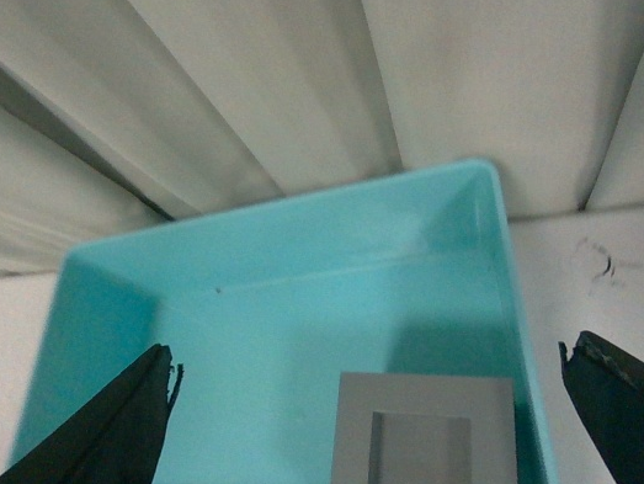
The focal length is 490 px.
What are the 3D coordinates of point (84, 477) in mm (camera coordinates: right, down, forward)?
(-33, 33, 68)

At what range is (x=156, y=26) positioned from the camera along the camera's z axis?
19.8cm

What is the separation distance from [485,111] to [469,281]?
143 millimetres

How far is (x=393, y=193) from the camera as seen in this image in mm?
302

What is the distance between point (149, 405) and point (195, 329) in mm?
346

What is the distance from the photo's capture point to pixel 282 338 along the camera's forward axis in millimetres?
388

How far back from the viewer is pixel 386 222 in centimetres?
33.0

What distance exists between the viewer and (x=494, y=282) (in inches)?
13.62

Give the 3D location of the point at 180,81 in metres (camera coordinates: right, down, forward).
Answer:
(-0.073, -0.083, 0.251)

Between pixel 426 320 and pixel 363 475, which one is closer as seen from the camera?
pixel 363 475

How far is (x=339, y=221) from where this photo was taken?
329 mm

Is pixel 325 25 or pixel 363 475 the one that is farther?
pixel 363 475

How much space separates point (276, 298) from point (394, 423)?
6.69 inches

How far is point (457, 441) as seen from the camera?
245 millimetres

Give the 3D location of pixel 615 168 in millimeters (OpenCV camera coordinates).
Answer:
(171, -43, 288)

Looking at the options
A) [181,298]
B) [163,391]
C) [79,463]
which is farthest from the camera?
[181,298]

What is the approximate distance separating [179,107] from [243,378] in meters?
0.218

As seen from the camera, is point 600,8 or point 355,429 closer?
point 600,8

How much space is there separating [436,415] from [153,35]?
0.230 m

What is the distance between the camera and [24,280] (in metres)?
0.533

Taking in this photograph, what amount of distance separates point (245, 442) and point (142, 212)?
7.55 inches

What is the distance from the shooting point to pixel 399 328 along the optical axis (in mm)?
357

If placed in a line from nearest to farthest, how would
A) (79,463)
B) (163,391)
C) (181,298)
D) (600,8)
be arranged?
(79,463), (163,391), (600,8), (181,298)
